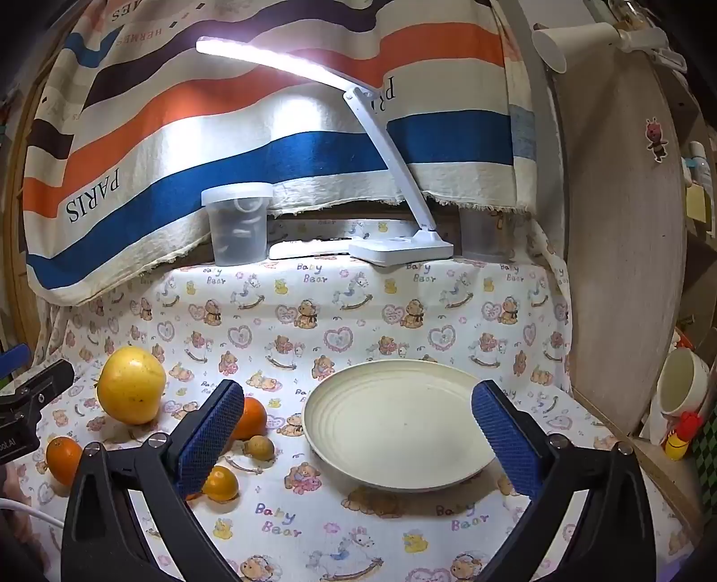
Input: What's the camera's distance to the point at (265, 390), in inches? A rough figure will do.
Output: 12 in.
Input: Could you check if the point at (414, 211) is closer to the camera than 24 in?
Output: Yes.
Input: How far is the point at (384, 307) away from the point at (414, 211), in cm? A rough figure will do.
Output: 14 cm.
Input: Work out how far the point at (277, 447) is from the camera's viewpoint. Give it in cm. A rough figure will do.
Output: 22 cm.
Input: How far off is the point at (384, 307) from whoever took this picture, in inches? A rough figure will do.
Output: 13 in.
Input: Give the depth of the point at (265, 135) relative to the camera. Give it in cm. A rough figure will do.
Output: 33 cm.
